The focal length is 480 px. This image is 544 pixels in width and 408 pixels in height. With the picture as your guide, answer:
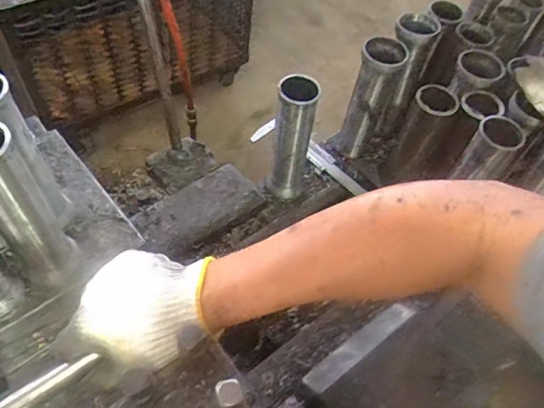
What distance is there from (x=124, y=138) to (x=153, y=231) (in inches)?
49.23

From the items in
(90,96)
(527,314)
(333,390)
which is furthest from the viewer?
(90,96)

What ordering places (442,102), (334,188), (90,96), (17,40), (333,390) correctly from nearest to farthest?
(333,390)
(442,102)
(334,188)
(17,40)
(90,96)

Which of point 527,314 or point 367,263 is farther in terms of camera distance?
point 367,263

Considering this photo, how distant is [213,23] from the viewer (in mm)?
1724

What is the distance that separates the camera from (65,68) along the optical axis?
1606 millimetres

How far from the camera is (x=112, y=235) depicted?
1.750 feet

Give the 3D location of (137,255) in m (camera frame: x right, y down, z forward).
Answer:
(-0.109, 0.042, 0.386)

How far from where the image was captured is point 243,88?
78.62 inches

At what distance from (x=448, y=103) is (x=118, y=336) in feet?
1.487

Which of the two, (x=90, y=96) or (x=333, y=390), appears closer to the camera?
(x=333, y=390)

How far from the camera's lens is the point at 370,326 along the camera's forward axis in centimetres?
47.8

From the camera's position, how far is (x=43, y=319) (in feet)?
1.602

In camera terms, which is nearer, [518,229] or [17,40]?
[518,229]

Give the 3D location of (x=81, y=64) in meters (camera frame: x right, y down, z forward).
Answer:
(-0.635, -0.467, 1.595)

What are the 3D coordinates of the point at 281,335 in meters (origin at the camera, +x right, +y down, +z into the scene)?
(0.012, 0.174, 0.634)

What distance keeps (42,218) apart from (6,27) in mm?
1335

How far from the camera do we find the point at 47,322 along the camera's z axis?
19.30 inches

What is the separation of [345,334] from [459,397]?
0.540 feet

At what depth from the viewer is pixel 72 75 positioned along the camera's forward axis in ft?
5.355

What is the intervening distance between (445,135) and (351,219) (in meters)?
0.309

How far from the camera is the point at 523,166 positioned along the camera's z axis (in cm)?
59.9

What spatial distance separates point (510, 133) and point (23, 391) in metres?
0.531
